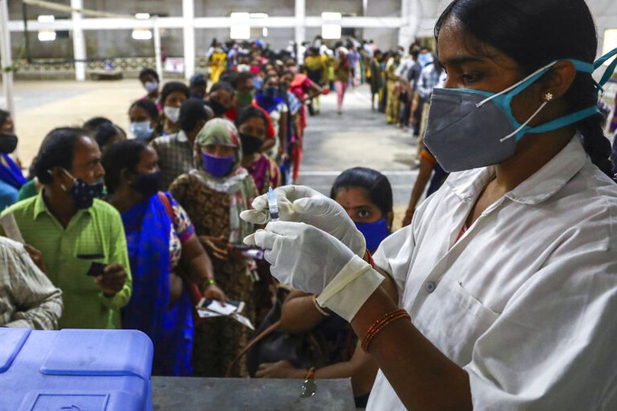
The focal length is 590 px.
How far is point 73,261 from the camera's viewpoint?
8.04 feet

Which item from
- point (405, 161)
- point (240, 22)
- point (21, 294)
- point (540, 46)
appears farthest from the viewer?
point (240, 22)

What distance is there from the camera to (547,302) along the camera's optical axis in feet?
3.23

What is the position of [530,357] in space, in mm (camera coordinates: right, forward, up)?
(354, 974, -243)

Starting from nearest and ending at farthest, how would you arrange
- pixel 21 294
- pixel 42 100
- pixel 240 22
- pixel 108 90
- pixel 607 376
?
pixel 607 376 < pixel 21 294 < pixel 42 100 < pixel 108 90 < pixel 240 22

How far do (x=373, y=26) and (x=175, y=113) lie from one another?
69.2 feet

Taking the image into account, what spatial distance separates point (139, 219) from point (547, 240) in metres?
2.15

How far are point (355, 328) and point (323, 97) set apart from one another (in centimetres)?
1980

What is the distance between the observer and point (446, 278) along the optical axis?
4.07 feet

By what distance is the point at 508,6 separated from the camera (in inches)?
45.0

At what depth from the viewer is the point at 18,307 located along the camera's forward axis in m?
1.91

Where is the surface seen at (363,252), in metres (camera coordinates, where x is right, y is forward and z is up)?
(0.14, 1.49, -0.12)

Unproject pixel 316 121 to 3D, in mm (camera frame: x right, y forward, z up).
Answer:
(191, 14283, 2039)

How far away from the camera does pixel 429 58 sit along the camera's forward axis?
38.5ft

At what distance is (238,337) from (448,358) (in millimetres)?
2306

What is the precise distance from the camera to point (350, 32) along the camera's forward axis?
28.6 metres

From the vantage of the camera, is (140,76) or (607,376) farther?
(140,76)

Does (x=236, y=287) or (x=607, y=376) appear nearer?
(x=607, y=376)

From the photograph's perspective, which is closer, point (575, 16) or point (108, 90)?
point (575, 16)

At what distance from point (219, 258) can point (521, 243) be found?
2378 mm

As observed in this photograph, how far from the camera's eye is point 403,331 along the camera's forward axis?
3.43 ft

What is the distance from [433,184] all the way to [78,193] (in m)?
3.23

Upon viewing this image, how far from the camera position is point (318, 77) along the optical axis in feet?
55.6
